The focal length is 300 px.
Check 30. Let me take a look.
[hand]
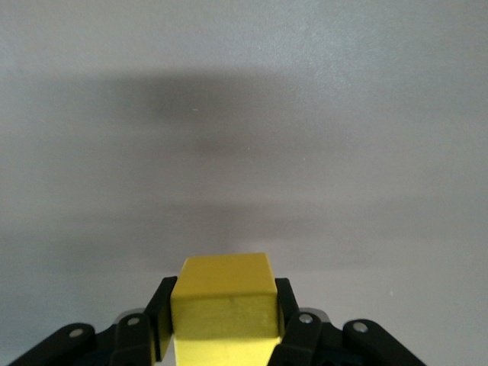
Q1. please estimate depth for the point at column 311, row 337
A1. 10.2 centimeters.

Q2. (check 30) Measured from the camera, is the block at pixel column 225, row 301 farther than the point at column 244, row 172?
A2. No.

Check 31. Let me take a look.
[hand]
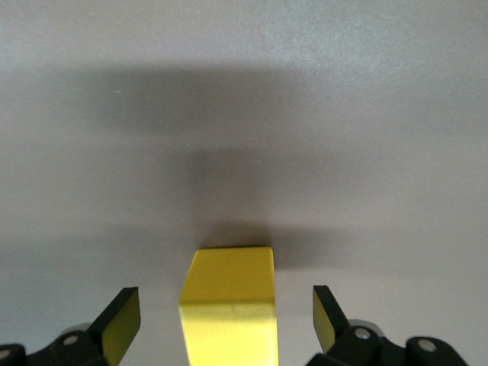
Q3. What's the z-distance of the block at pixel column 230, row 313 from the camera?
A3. 14.1 centimeters.

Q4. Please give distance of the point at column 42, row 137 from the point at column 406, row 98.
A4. 20.4 centimeters.

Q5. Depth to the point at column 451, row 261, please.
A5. 18.9 centimeters.

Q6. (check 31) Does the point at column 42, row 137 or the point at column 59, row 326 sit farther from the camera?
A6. The point at column 59, row 326.

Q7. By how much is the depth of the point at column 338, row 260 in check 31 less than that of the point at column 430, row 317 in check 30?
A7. 7.4 centimeters.

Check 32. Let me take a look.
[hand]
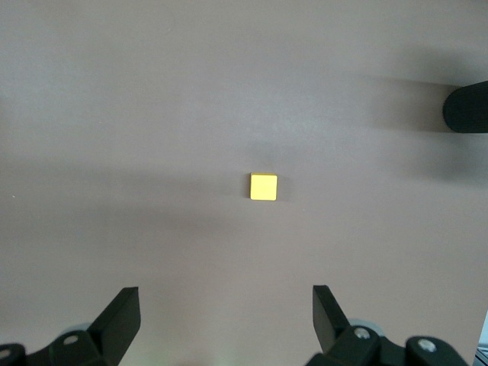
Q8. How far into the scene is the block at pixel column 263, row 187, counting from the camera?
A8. 58.2 centimeters.

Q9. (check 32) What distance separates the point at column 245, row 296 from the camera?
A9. 66.1 centimeters.

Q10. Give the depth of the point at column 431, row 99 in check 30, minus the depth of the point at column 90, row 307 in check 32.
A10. -45.7 centimeters.

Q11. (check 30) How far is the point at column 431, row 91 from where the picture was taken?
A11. 19.7 centimeters.

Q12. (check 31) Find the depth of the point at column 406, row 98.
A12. 15.5 centimeters.

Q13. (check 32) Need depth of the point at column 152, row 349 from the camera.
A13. 67.5 centimeters.

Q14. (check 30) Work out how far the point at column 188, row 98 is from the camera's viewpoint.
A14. 20.2 centimeters.

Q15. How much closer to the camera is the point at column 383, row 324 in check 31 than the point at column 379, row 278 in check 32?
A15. 45.2 centimeters.

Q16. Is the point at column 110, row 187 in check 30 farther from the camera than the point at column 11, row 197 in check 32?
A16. No.

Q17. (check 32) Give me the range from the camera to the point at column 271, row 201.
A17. 63.2 centimeters.

